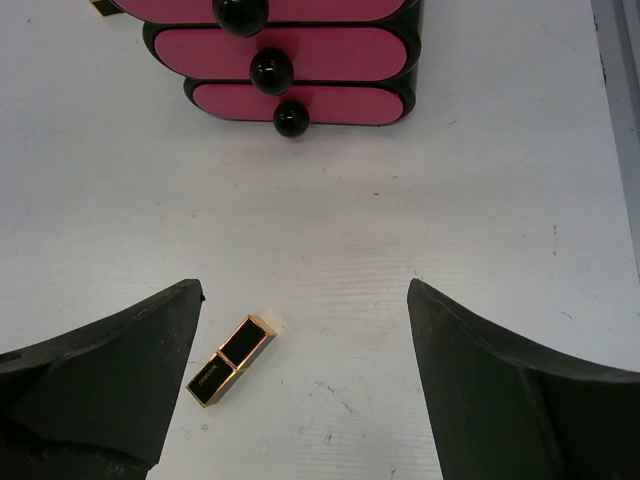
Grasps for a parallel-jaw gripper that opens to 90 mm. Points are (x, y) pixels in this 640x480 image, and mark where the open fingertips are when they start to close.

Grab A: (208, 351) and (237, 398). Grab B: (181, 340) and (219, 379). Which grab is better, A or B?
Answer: A

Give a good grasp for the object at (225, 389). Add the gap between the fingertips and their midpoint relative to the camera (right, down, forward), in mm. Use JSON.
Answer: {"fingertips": [[216, 339], [254, 380]], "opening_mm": 46, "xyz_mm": [-68, 91, 313]}

